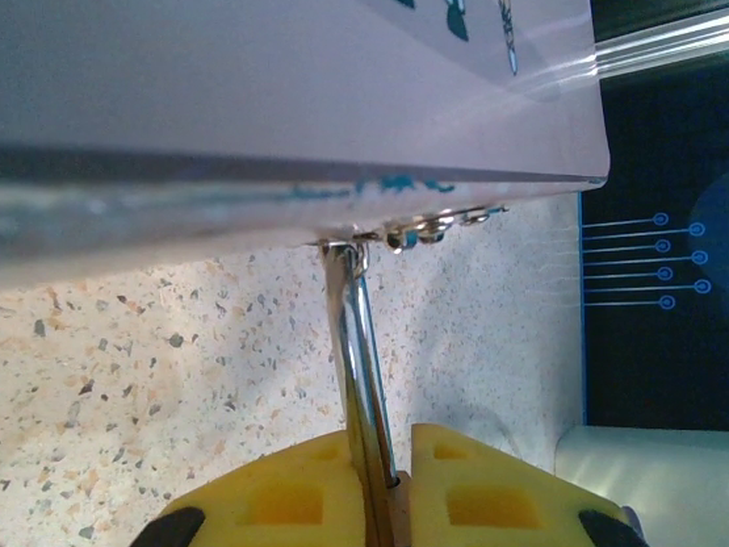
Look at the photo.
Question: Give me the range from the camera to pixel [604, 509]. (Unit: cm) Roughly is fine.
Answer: roughly 6 centimeters

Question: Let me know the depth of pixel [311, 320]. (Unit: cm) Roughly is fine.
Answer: roughly 17 centimeters

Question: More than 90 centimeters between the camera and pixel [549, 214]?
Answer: no

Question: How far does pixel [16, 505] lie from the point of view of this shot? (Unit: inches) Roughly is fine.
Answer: roughly 4 inches

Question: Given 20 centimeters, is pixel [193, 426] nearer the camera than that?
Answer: yes

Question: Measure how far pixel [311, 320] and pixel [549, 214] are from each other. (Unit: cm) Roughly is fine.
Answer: roughly 38 centimeters

